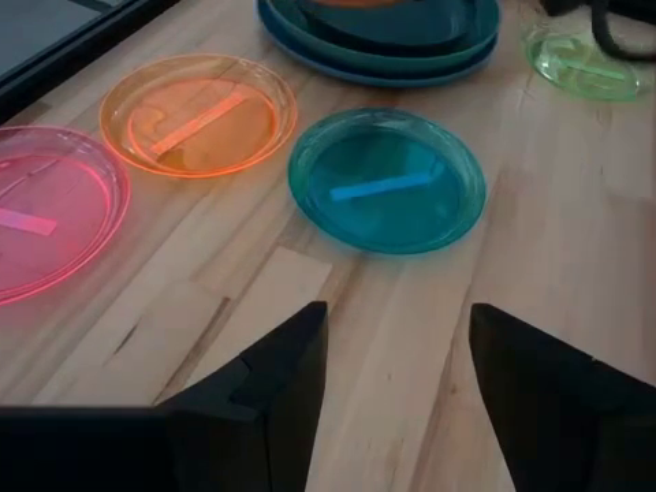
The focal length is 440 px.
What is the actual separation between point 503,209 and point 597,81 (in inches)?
9.84

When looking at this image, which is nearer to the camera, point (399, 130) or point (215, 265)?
point (215, 265)

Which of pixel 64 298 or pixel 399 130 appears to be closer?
pixel 64 298

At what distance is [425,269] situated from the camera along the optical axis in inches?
12.40

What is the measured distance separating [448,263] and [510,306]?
0.174ft

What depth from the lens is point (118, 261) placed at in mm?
306

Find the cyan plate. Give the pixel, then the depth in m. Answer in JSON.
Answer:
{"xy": [387, 181], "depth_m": 0.363}

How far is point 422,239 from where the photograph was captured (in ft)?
1.081

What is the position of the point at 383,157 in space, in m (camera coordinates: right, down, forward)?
(0.048, -0.076, 0.378)

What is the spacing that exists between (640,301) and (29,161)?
18.55 inches

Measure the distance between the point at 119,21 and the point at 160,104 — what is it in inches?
4.92

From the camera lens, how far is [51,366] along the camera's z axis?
0.264m

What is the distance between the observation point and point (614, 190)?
373 mm

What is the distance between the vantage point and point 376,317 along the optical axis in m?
0.291

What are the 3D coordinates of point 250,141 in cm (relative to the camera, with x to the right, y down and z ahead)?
(-6.4, -8.8, 38.0)

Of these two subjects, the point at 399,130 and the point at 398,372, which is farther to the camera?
the point at 399,130

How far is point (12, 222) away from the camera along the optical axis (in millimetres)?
321

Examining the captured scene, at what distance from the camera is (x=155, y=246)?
1.034ft
